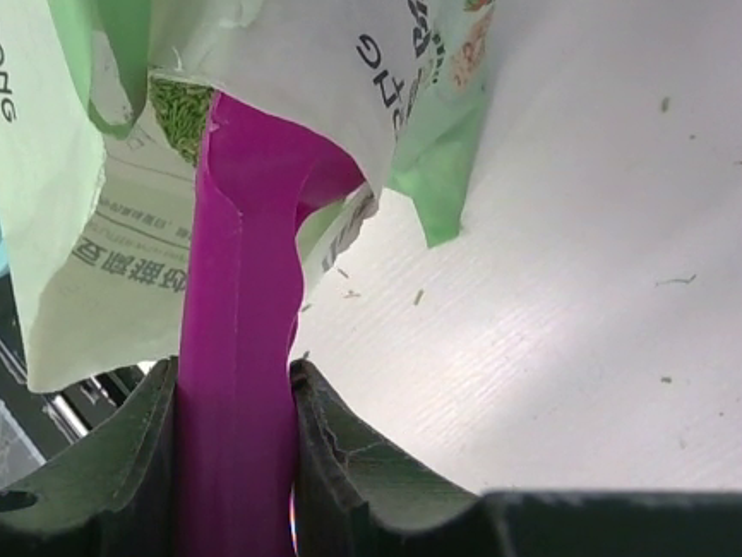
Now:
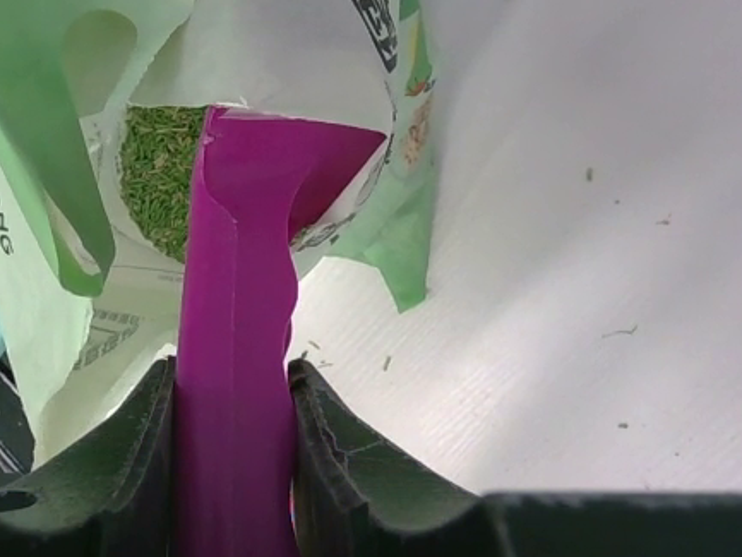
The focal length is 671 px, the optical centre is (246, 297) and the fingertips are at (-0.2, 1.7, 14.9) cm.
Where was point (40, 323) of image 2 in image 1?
[41, 202]
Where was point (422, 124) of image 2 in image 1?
[478, 41]
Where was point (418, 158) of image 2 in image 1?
[469, 80]
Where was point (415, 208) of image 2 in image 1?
[459, 135]
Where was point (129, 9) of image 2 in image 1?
out of view
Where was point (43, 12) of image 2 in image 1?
out of view
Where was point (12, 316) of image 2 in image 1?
[10, 194]
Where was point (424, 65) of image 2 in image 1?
out of view
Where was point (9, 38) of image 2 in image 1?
out of view
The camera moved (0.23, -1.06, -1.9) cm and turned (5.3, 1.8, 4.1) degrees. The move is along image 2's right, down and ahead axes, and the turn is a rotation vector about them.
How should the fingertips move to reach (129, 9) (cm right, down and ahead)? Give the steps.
Match in image 1: out of view, so can't triangulate
Depth: about 16.1 cm
Right of the camera = (x - centre x) * depth / focal length = (129 - 246) * 16.1 / 671 = -2.8 cm
Down from the camera = (y - centre y) * depth / focal length = (9 - 297) * 16.1 / 671 = -6.9 cm
Offset = (right, down, depth) - fingertips = (-2.8, -6.9, 16.1) - (-0.2, 1.7, 14.9) = (-2.6, -8.6, 1.2) cm
Would the fingertips close on that exact spot? no
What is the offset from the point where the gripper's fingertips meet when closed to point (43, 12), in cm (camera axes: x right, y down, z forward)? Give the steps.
Match in image 1: out of view, so can't triangulate
Depth: about 16.3 cm
Right of the camera = (x - centre x) * depth / focal length = (43 - 246) * 16.3 / 671 = -4.9 cm
Down from the camera = (y - centre y) * depth / focal length = (12 - 297) * 16.3 / 671 = -6.9 cm
Offset = (right, down, depth) - fingertips = (-4.9, -6.9, 16.3) - (-0.2, 1.7, 14.9) = (-4.7, -8.6, 1.4) cm
Would the fingertips close on that exact spot? no
